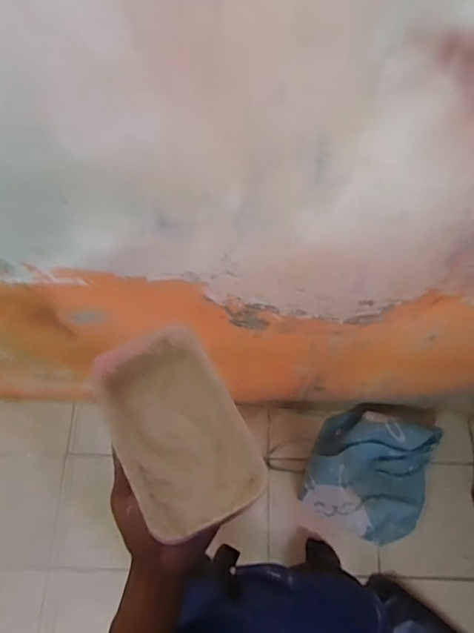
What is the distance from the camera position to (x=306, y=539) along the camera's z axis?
1362mm

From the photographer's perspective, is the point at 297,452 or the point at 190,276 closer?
the point at 190,276

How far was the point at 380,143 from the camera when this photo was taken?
0.464 m

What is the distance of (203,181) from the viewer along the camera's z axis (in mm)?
527

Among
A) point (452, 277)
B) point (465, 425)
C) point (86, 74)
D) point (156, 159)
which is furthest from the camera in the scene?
point (465, 425)

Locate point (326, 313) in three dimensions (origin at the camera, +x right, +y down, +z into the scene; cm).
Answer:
(16.1, -0.5, 87.5)

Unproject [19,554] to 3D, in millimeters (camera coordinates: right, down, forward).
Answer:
(-640, 701, 1425)

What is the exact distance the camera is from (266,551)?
4.484 ft

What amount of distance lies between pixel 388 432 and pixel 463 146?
44.24 inches

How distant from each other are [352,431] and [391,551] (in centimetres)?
34.5

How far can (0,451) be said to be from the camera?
151.3 cm

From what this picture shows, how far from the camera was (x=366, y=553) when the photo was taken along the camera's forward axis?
136.8 cm

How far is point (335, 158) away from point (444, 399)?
1.200 m

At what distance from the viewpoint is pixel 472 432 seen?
59.22 inches

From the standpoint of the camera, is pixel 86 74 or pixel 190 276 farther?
pixel 190 276

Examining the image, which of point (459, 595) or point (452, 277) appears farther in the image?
point (459, 595)

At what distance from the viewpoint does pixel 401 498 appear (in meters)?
1.422

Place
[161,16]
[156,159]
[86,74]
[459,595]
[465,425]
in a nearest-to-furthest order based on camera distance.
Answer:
[161,16]
[86,74]
[156,159]
[459,595]
[465,425]

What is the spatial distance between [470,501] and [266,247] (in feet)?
3.936

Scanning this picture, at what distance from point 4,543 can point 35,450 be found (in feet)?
0.923

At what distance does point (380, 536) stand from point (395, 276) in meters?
0.969

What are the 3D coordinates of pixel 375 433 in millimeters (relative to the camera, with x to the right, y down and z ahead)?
(410, 345, 1431)

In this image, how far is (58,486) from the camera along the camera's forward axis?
1.446 m
